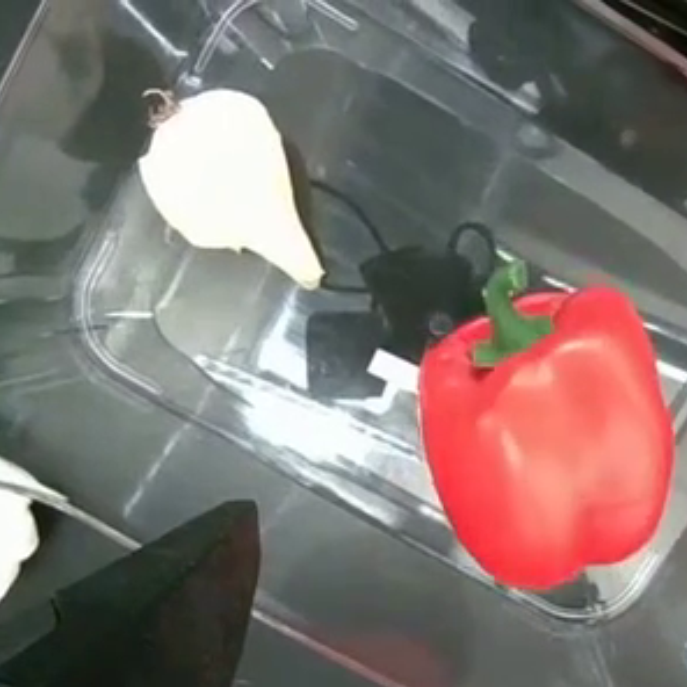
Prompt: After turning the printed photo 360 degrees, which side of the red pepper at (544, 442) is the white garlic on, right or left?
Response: left

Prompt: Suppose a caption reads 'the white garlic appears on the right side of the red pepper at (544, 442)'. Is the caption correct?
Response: no

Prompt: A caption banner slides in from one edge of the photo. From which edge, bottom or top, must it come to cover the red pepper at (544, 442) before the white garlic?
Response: bottom

